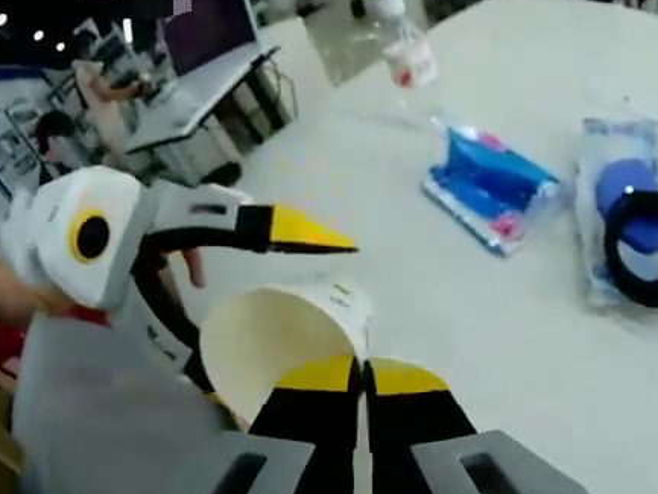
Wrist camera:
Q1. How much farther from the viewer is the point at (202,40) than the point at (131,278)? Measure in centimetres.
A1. 39.6

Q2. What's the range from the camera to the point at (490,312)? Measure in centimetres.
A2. 22.3

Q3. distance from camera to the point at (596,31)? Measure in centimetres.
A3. 37.3

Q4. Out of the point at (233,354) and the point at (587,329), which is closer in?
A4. point at (233,354)

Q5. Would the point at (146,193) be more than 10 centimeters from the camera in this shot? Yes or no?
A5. Yes

